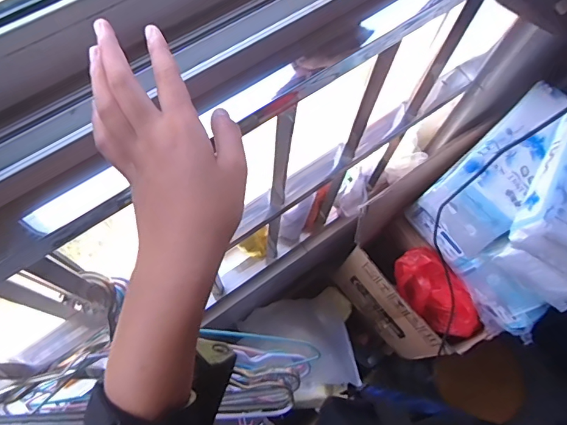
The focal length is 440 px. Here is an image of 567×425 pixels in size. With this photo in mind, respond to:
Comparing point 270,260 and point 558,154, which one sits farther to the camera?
point 270,260

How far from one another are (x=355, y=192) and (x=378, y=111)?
0.199 metres

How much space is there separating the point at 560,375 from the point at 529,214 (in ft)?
3.031

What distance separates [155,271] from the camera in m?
0.237

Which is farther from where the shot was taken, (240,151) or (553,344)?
(553,344)

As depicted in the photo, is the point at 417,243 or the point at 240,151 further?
the point at 417,243

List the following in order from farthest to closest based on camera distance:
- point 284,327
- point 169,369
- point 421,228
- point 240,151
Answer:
1. point 284,327
2. point 421,228
3. point 240,151
4. point 169,369

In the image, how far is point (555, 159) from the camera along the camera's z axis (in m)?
0.635

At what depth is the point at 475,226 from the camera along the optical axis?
720mm

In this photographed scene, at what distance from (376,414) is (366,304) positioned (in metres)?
0.559

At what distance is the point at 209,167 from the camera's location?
24.6cm

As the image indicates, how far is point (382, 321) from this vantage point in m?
1.034

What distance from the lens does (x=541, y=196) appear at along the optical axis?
625 millimetres

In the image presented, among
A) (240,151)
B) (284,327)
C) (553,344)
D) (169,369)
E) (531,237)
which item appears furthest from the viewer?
(553,344)

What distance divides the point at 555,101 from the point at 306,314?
2.280 feet

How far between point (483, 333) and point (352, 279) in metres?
0.302

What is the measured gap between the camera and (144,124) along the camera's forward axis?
25.8 cm

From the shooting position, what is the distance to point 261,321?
106.9 cm

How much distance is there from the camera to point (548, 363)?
1291 millimetres

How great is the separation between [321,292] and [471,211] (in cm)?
58.4

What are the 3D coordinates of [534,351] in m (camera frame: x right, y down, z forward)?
(0.732, 0.405, 1.296)

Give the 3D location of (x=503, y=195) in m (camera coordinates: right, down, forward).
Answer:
(0.335, -0.026, 0.676)

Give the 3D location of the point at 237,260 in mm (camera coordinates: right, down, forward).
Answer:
(-92, 96, 868)
